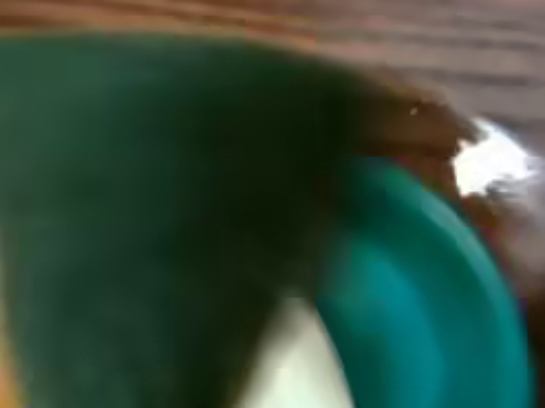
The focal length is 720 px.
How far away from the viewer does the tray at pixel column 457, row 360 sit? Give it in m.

0.152

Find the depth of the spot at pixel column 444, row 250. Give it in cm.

14.8

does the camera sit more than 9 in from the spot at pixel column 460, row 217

No.

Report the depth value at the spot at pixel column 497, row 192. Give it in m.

0.160

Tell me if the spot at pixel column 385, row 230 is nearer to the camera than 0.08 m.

No.

